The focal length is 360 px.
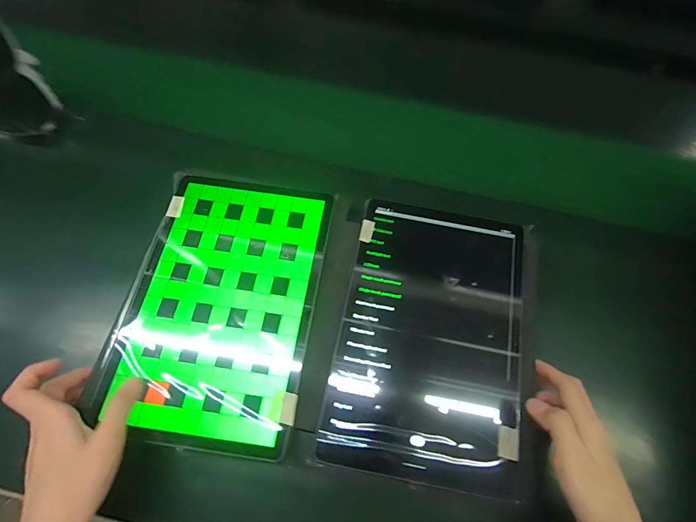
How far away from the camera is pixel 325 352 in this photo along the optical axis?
330 mm

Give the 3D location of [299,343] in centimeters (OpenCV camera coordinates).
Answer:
(-4.4, 7.5, 33.2)

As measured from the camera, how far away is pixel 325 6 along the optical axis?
23.90 inches

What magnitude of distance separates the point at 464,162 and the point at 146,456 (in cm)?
54.3

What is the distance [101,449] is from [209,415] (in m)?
0.074

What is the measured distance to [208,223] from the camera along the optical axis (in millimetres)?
379

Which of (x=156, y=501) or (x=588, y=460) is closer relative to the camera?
(x=588, y=460)

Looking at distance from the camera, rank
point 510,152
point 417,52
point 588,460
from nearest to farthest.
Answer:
point 588,460 < point 510,152 < point 417,52

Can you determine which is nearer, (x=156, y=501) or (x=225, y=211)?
(x=156, y=501)

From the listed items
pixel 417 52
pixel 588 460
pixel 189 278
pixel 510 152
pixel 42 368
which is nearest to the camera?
pixel 588 460

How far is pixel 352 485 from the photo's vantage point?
0.357 meters

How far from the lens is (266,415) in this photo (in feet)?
1.016

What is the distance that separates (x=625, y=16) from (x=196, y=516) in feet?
2.938

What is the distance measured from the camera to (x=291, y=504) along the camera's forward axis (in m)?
0.350

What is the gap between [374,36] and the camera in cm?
61.0

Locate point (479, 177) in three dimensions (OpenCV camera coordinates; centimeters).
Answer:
(21.0, -13.3, 57.1)

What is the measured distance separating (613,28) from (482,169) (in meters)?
0.335

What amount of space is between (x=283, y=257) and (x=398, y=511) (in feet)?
0.904

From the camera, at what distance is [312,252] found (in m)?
0.365

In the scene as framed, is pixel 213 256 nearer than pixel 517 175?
Yes

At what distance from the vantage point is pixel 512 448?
11.67 inches

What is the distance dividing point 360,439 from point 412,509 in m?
0.120

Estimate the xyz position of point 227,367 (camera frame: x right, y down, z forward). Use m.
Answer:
(-0.106, 0.094, 0.326)
